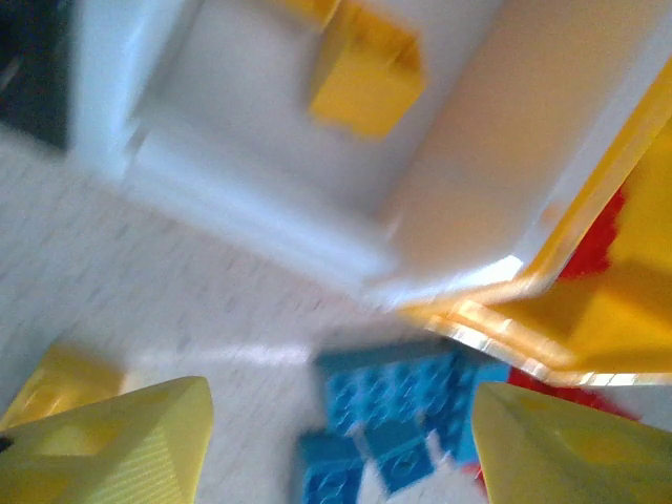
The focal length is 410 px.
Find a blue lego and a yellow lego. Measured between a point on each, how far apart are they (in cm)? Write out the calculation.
Blue lego: pixel (395, 443), depth ≈ 21.3 cm
Yellow lego: pixel (370, 79), depth ≈ 13.5 cm
Difference across the image ≈ 15.9 cm
Depth difference = 21.3 − 13.5 = 7.8 cm
Total distance = √(difference across the image² + depth difference²) = √(15.9² + 7.8²) = 17.7 cm
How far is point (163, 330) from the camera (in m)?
0.18
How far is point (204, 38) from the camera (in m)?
0.14
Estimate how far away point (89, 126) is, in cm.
9.7
